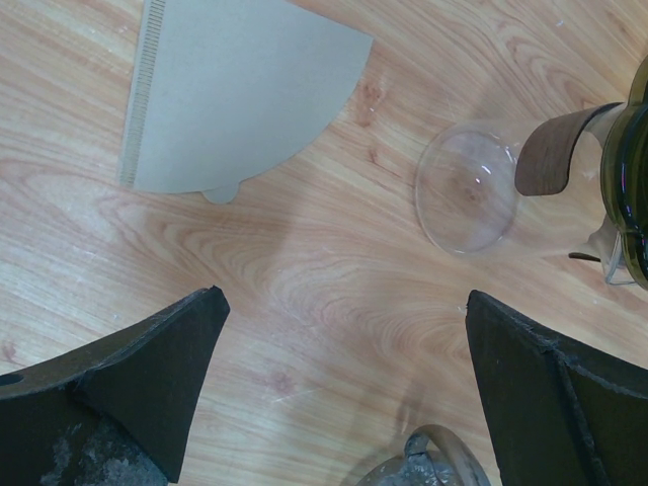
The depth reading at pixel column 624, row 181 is 13.8 cm.
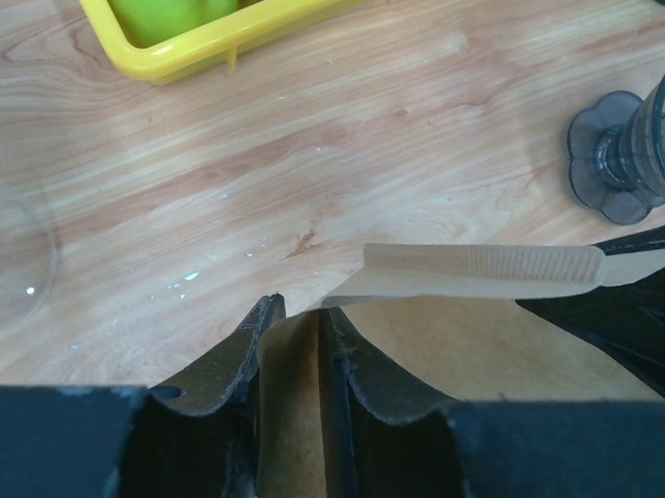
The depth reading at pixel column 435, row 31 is 31.9 cm.
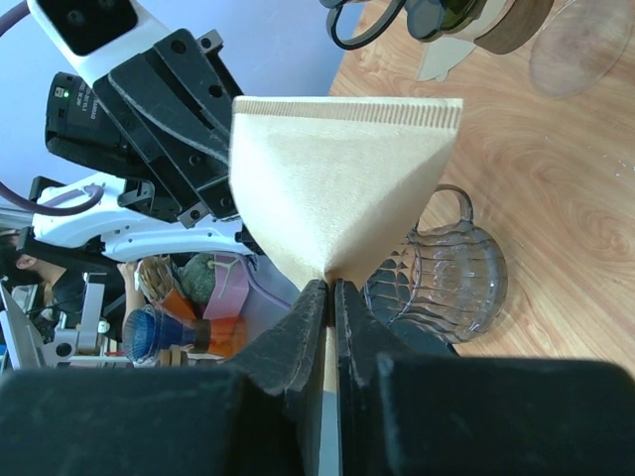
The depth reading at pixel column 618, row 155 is 29.2 cm.
